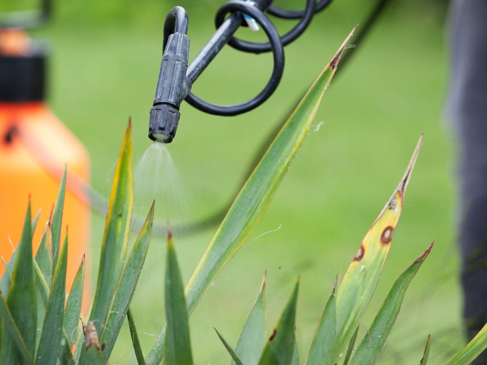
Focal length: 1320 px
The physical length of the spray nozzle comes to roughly nine centimetres.
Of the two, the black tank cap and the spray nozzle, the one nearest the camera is the spray nozzle.
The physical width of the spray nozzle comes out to two centimetres.
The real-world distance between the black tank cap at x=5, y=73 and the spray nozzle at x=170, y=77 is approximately seventy centimetres.
